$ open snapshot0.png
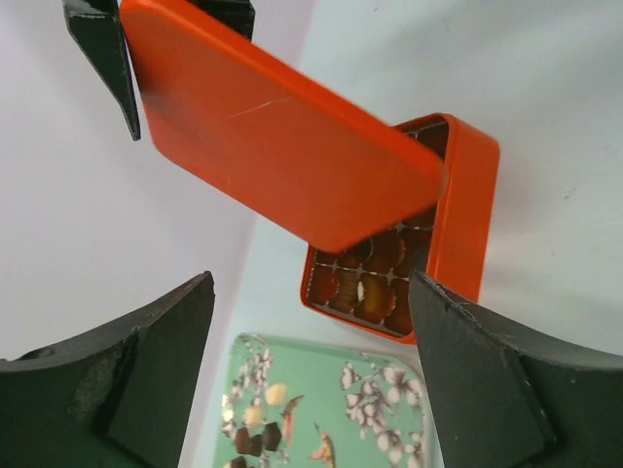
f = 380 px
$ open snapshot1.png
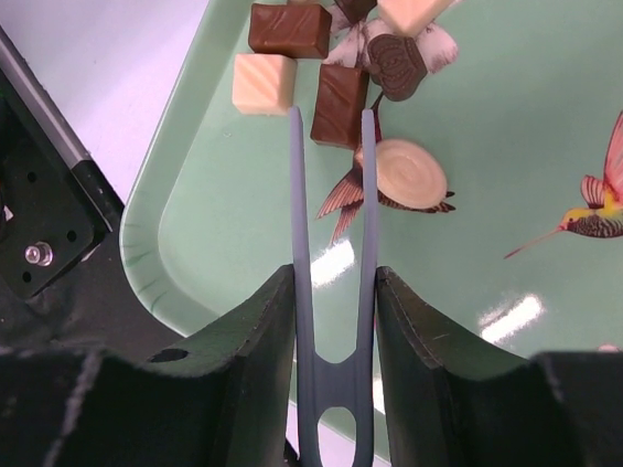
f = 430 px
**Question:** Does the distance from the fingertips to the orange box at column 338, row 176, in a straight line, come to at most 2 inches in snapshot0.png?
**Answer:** nope

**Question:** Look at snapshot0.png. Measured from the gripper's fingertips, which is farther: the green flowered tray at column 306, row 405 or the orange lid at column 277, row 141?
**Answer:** the green flowered tray

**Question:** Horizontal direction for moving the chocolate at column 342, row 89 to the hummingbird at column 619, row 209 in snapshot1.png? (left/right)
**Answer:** right

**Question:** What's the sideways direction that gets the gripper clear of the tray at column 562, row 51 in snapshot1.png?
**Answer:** left

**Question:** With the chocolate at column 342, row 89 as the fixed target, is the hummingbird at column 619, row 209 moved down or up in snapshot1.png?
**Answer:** up

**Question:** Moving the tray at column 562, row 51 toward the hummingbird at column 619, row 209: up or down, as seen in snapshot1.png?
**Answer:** down

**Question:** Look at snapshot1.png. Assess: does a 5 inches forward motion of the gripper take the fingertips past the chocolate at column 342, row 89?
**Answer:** yep

